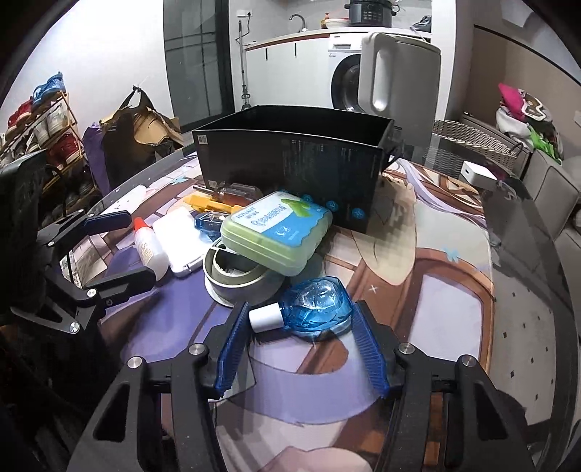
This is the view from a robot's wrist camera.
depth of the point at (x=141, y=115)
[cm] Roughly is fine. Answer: About 87 cm from the camera.
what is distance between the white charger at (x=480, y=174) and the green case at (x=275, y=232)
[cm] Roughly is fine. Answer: roughly 33 cm
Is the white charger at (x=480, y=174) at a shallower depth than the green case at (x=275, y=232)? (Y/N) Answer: N
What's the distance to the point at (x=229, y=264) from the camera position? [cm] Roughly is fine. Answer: The point at (x=229, y=264) sits about 14 cm away.
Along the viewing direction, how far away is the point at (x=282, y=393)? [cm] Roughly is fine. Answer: Maybe 10 cm.
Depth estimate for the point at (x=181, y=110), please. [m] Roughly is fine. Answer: Somewhere near 1.58 m.
